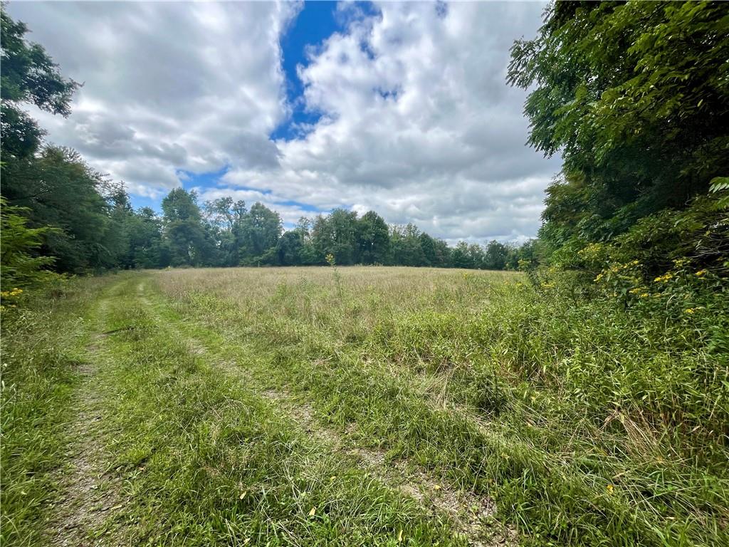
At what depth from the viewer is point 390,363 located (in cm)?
421

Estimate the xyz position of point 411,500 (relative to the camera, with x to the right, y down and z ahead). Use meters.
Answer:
(0.42, 2.00, 2.06)

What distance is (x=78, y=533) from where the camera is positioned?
1.79m

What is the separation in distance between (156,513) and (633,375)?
4.96m

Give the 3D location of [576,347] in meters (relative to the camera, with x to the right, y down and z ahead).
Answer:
(2.90, 1.01, 3.20)

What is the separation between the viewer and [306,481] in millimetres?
2178

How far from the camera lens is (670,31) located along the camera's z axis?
312 cm

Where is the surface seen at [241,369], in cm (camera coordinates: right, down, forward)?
(-230, 179, 438)

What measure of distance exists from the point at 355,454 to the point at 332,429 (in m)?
0.49

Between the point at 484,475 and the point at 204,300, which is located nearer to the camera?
the point at 484,475

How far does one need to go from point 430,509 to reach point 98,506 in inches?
111

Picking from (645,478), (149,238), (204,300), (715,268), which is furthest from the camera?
(149,238)

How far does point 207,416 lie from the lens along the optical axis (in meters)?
3.00

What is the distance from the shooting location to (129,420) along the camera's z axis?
2.94 m

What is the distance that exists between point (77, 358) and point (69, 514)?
408 cm

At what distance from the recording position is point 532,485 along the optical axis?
6.78 ft

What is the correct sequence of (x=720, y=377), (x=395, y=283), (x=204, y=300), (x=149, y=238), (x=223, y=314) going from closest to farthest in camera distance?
(x=720, y=377) < (x=223, y=314) < (x=204, y=300) < (x=395, y=283) < (x=149, y=238)

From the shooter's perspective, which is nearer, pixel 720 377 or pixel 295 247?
pixel 720 377

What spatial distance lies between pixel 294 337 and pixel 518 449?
439cm

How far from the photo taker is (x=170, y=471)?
2.25 meters

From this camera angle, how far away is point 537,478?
212cm

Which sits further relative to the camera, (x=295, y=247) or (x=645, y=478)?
(x=295, y=247)

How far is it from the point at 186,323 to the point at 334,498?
23.7 ft
